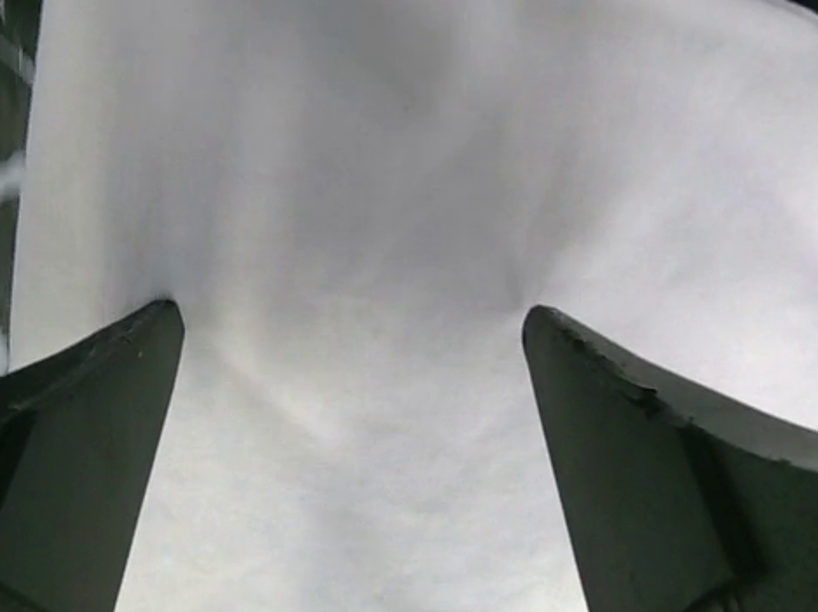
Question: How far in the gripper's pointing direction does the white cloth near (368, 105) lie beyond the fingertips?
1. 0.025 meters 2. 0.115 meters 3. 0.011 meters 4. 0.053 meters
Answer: 1. 0.025 meters

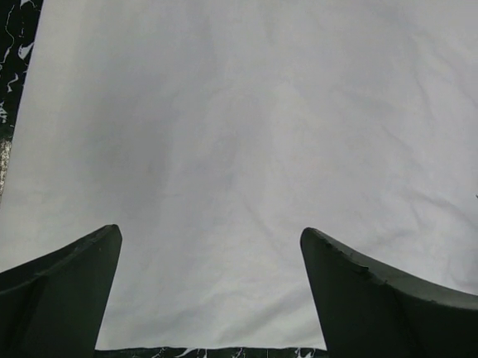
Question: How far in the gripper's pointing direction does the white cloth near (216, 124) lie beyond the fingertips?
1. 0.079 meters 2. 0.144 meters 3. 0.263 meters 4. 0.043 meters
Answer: 2. 0.144 meters

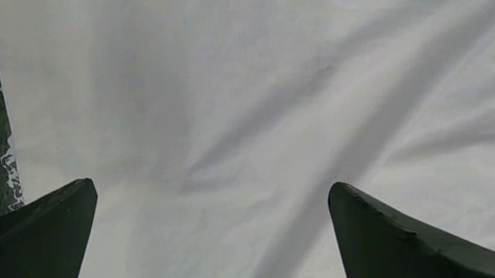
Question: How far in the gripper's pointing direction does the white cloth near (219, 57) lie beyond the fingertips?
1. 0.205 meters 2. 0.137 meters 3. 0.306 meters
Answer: 2. 0.137 meters

